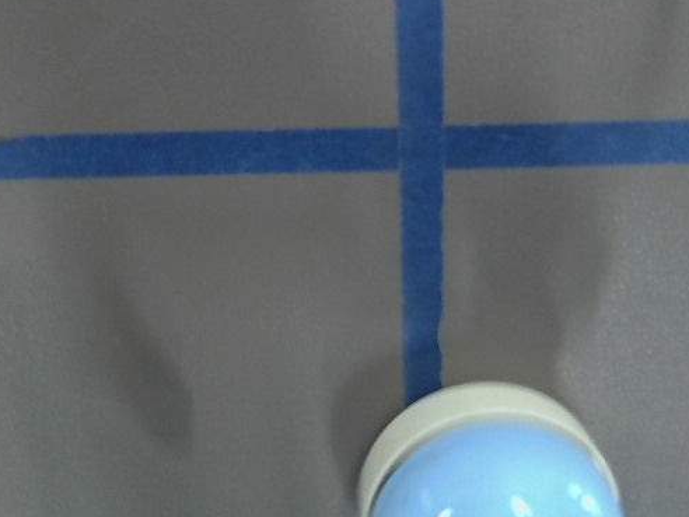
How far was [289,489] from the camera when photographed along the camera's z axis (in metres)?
0.181

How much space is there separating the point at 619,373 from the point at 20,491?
6.54 inches

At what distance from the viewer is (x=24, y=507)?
7.50 inches

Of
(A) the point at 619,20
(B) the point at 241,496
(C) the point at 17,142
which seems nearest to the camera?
(A) the point at 619,20

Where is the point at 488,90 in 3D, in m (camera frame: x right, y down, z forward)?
(0.031, -0.037, 0.139)

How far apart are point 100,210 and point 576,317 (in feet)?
0.387

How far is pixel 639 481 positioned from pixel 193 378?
0.406 ft

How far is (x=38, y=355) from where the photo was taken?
172 mm

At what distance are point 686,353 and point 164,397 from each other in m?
0.135

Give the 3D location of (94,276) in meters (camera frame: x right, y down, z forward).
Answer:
(-0.060, 0.004, 0.162)

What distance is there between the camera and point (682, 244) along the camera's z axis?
0.152 meters

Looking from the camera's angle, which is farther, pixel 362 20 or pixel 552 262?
pixel 552 262

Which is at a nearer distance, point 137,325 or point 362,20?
point 362,20

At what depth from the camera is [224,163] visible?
0.148 meters

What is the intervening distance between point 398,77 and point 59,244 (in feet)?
0.294

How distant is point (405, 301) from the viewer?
161 millimetres

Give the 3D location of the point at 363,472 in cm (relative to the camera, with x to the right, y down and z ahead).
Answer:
(0.5, 5.5, 16.9)

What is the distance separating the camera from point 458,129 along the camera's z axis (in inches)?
5.67

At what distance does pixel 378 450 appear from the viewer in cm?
16.4

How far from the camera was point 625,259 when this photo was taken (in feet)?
0.504

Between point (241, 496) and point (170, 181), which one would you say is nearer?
point (170, 181)

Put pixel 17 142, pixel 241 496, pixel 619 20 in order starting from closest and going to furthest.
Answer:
pixel 619 20
pixel 17 142
pixel 241 496

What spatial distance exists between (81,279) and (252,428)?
2.24 inches
